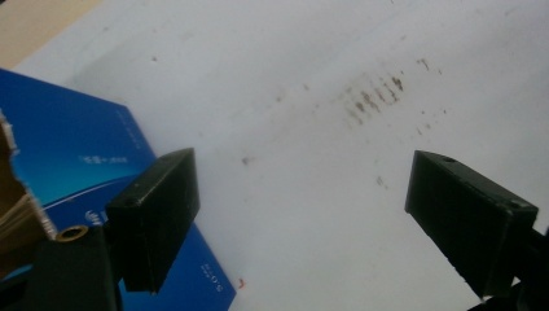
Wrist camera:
Tell me how far into the scene the spot at (214,152) sits, measured from the camera. No need to be exact.
Answer:
~0.31 metres
How far into the scene is the spot at (215,170), counting from the camera? No need to be exact.
Answer:
~0.31 metres
Using depth, how far is the spot at (370,23) from the spot at (215,170)? No need to be exact.
Answer:
~0.23 metres
Between the spot at (443,135) and the spot at (405,236), what's the distance? No need to be exact.
Answer:
~0.11 metres
What's the z-distance of the spot at (359,162) from the camera? No need to be exact.
Answer:
~0.30 metres
Say the depth of the spot at (443,135). No need to be exact.
Answer:
~0.29 metres
